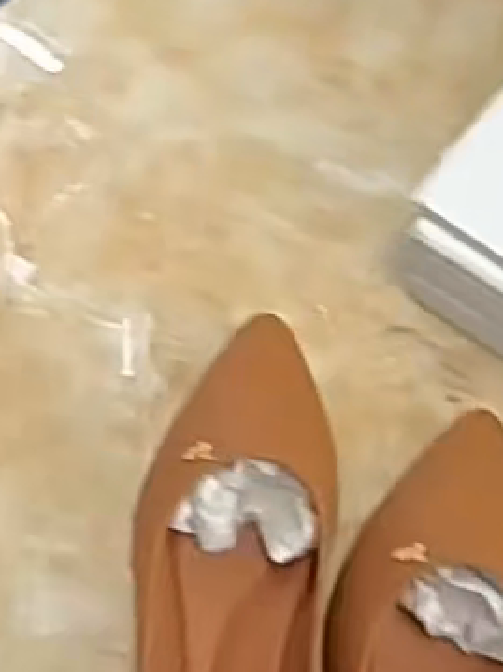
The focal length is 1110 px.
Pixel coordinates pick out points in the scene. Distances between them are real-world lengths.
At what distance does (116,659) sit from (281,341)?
0.15m

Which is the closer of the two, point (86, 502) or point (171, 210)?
point (86, 502)

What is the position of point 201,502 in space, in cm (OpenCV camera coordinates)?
(-2.2, 6.9, 48.3)

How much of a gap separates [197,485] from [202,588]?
0.04 meters

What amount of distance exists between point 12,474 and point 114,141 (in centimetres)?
18.3

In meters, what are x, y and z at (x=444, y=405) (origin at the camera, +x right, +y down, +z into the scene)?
(0.091, 0.032, 0.540)

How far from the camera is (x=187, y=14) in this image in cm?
61.4

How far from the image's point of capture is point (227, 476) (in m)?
0.49

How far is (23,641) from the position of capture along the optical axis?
48.7 cm

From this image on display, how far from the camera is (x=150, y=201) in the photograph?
0.57 metres

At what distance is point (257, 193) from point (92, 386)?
134 millimetres

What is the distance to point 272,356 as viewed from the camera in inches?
20.42

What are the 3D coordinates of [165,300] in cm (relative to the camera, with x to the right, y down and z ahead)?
(-4.3, -1.8, 55.3)

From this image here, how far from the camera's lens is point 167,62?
0.60m

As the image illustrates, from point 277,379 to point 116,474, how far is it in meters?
0.09

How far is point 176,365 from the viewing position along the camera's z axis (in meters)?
0.54

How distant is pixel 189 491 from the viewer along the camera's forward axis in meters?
0.48

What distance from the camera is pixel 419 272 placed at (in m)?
0.56

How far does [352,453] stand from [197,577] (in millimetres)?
93
